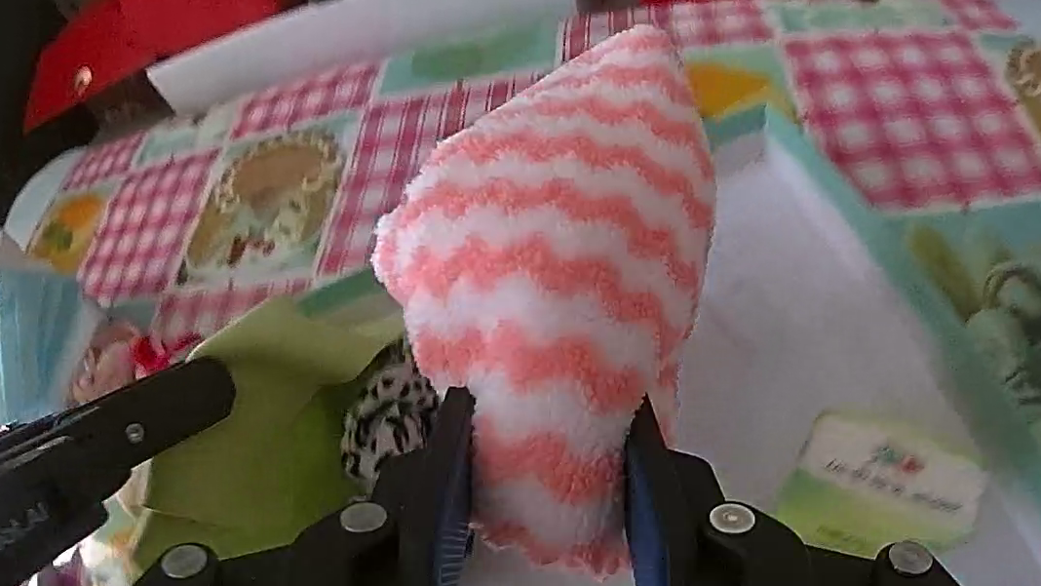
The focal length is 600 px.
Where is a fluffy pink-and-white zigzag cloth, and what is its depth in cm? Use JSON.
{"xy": [541, 256], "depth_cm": 11.0}
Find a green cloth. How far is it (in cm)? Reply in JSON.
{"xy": [260, 477], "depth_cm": 16.0}
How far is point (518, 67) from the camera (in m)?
0.343
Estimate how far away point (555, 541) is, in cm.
9.5
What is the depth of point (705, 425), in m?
0.195
